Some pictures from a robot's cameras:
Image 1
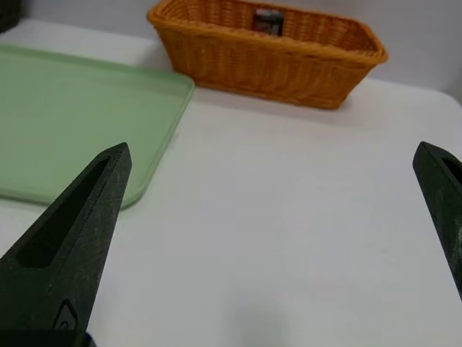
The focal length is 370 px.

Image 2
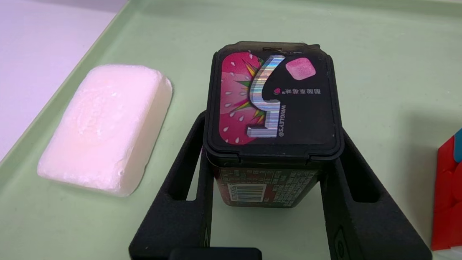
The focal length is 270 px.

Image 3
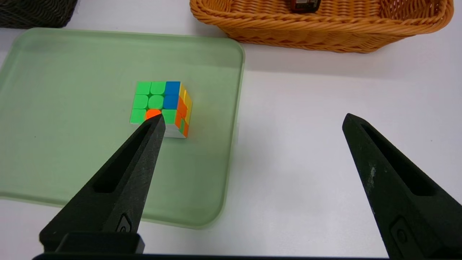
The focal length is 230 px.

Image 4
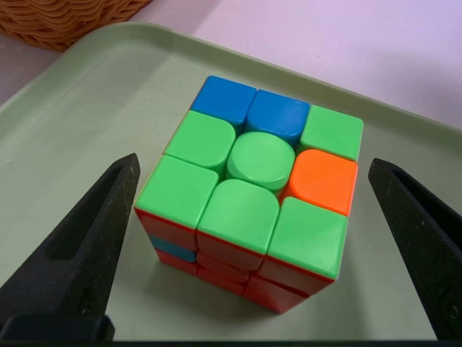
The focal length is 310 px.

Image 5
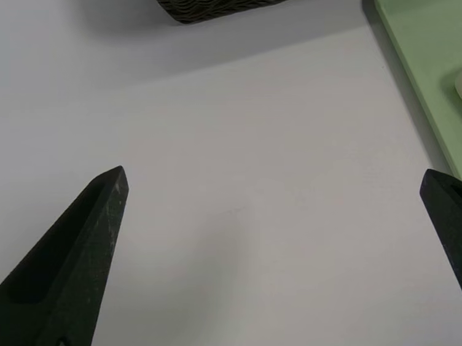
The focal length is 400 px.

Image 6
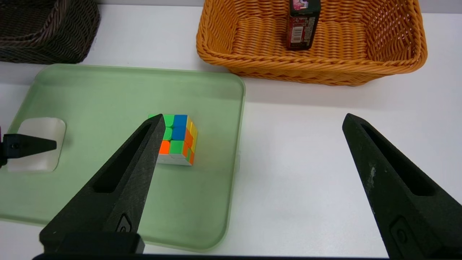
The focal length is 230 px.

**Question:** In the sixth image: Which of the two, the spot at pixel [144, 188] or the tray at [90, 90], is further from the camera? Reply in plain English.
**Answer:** My answer is the tray at [90, 90].

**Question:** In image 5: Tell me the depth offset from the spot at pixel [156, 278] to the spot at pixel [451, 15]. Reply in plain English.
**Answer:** It's 5.0 cm deeper.

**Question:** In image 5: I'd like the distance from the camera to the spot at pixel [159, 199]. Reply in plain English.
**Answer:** Depth: 29.8 cm.

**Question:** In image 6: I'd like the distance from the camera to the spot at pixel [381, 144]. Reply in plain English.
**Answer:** Estimated at 9.4 cm.

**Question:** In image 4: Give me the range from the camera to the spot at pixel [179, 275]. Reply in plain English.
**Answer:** Estimated at 12.7 cm.

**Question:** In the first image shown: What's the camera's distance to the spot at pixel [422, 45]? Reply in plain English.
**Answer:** About 58.1 cm.

